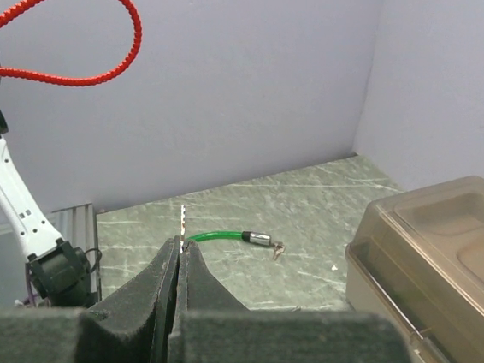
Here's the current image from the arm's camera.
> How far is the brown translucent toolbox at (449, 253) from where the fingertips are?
42.0 cm.
